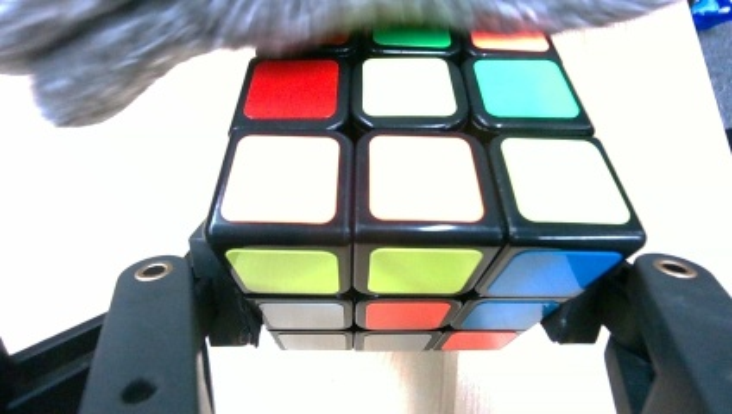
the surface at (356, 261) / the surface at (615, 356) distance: 5 centimetres
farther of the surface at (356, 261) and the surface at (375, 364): the surface at (375, 364)
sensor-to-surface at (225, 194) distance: 6 centimetres
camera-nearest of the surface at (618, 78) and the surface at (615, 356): the surface at (615, 356)
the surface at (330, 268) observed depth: 6 centimetres
